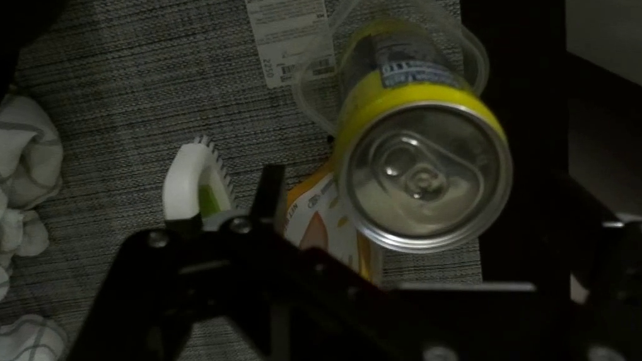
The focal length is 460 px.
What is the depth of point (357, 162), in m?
0.15
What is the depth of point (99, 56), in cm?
28.7
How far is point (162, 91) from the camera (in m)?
0.30
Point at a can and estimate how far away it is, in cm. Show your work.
Location: (422, 156)
Edge pixels: (339, 195), (471, 91)
Span in pixels = √((471 − 339)² + (195 − 91)²) = 168 px
Physical span ≈ 5.5 cm
Distance = focal length × physical span ÷ span in pixels = 460 × 5.5 ÷ 168 = 15.1 cm
